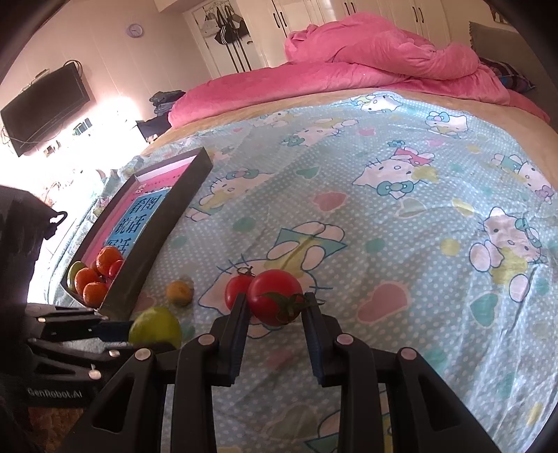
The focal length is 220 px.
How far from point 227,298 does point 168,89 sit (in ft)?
9.14

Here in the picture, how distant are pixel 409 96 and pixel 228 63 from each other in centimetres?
317.8

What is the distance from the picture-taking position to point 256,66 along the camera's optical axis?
90.00 inches

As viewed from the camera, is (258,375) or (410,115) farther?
(410,115)

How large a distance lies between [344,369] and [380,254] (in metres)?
0.11

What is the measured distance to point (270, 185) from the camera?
0.820ft

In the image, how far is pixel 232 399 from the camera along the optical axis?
0.362ft

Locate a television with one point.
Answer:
(45, 105)

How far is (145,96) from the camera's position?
151.9 centimetres

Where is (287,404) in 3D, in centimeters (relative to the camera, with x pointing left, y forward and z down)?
(-0.6, 10.0, 9.4)

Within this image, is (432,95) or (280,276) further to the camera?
(432,95)

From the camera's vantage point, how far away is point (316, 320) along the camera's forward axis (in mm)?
91

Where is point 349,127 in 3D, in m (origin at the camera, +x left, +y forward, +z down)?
(-0.123, 0.306, -0.196)

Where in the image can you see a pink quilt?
[384,56]

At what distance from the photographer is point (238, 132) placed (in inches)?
17.01

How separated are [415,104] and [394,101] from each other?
4.5 cm

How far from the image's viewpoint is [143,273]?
216mm

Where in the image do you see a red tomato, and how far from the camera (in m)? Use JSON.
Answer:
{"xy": [275, 301], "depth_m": 0.101}

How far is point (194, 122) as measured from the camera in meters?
0.71
